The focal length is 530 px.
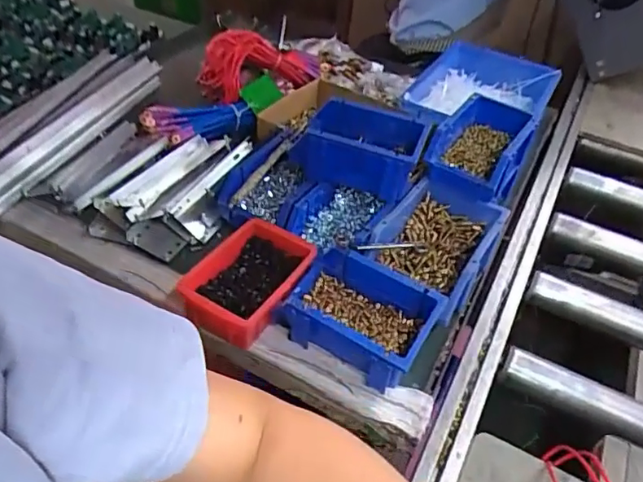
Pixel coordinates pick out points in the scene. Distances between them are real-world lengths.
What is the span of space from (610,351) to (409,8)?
3.082ft

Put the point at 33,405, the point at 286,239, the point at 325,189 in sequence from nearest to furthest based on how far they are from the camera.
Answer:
the point at 33,405
the point at 286,239
the point at 325,189

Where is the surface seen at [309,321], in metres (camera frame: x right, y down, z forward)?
(-0.012, 0.082, 0.539)

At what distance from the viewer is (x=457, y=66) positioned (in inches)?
37.65

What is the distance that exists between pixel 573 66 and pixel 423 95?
0.413 m

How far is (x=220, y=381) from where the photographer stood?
33.4cm

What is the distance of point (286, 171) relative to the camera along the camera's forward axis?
752mm

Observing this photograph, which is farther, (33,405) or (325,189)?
(325,189)

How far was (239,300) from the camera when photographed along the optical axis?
599 mm

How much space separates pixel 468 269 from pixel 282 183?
29.6 centimetres

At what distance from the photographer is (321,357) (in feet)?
1.894

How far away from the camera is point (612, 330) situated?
71.4 cm

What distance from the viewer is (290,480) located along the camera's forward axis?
293mm

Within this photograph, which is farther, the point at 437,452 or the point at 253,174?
the point at 253,174

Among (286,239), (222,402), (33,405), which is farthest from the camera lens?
(286,239)

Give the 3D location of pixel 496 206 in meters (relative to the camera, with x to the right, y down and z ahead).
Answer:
(0.222, -0.044, 0.674)

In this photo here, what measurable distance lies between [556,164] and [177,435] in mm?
853

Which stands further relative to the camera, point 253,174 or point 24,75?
point 24,75

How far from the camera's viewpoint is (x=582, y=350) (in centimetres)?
122.8

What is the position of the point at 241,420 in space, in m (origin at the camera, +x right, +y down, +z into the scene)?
(-0.047, 0.105, 0.309)

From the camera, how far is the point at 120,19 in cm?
123.9

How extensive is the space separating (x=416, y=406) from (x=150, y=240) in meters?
0.377

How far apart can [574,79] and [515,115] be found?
506mm
